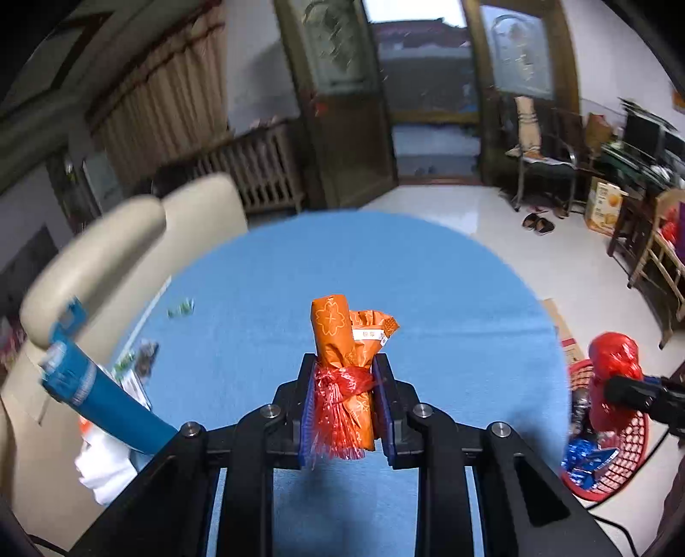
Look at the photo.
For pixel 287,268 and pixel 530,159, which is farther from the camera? pixel 530,159
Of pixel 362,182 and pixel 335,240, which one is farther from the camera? pixel 362,182
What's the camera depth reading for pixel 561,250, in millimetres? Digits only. 1327
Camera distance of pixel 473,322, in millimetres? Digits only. 357
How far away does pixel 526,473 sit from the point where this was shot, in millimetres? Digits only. 46
